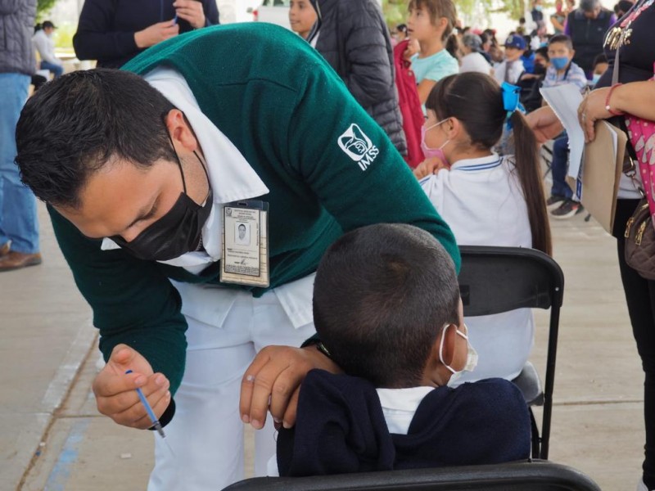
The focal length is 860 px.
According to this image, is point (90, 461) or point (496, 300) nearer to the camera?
point (496, 300)

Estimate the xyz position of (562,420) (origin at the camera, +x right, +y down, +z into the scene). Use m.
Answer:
(0.94, 0.70, 3.43)

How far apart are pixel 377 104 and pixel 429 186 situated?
167 cm

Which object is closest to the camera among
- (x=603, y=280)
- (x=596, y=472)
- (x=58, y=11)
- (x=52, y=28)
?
(x=596, y=472)

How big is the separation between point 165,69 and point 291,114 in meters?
0.29

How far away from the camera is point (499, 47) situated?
1786 cm

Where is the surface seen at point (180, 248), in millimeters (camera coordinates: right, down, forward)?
(-285, 6, 1663)

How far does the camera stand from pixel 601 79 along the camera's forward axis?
256 centimetres

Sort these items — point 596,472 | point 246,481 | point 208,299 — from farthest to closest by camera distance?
point 596,472
point 208,299
point 246,481

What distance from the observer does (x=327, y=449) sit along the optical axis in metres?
1.33

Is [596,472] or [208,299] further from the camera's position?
[596,472]

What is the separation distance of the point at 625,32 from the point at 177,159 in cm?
137

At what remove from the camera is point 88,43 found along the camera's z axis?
4141 millimetres

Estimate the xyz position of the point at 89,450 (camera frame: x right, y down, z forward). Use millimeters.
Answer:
(-901, 777, 3244)

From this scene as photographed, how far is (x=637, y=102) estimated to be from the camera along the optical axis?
2.21m

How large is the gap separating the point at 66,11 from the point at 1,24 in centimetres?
3344

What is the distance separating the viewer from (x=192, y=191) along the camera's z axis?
161 cm

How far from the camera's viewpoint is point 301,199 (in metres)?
1.84

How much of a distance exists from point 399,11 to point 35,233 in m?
18.8

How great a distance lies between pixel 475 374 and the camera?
261 centimetres

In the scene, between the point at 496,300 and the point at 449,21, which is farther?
the point at 449,21

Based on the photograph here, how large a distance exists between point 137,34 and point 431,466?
3.17 meters

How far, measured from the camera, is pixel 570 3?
1519 cm
